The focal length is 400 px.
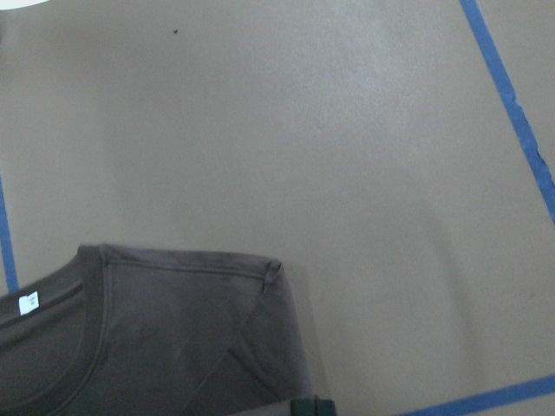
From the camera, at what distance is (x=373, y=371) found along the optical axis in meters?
0.264

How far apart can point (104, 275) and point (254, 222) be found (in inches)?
4.84

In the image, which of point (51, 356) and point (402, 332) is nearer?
point (402, 332)

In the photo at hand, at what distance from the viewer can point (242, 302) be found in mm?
284

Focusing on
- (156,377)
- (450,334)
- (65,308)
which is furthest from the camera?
(65,308)

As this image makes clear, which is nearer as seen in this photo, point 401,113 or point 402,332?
point 402,332

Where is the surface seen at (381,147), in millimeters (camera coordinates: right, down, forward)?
(73, -42, 286)

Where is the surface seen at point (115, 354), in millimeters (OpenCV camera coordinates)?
(-120, 109, 294)

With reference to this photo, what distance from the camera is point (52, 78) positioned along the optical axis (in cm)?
34.4

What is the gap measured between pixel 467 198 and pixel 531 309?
80 millimetres

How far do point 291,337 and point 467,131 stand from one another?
0.613 feet

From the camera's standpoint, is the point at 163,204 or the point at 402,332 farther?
the point at 163,204

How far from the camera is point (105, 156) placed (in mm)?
324

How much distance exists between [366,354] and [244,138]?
0.177 meters

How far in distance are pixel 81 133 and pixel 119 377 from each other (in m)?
0.195

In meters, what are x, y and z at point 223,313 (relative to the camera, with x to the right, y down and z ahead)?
(-0.039, 0.075, 0.283)

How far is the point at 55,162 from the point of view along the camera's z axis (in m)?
0.331

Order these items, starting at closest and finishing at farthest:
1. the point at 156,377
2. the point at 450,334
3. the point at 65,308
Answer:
the point at 450,334 → the point at 156,377 → the point at 65,308

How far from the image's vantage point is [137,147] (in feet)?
1.050

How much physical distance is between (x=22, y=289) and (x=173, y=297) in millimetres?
129

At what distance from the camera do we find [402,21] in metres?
0.297

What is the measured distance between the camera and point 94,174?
32.3 cm

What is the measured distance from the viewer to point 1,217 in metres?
0.333
